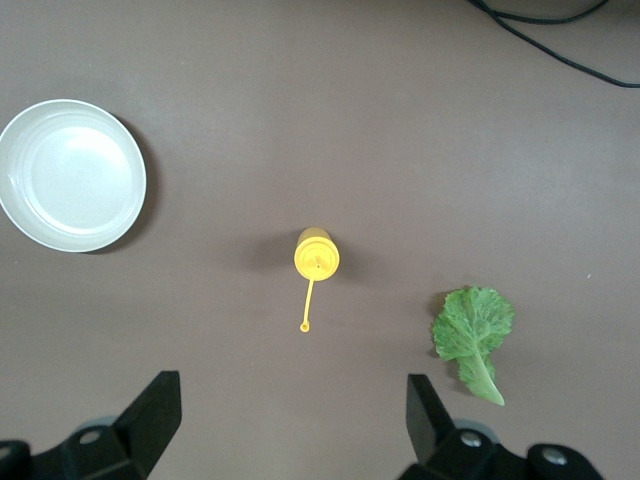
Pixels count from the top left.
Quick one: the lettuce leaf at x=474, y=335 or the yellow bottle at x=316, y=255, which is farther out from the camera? lettuce leaf
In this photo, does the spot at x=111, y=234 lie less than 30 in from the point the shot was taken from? yes
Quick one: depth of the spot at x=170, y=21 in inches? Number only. 20.0
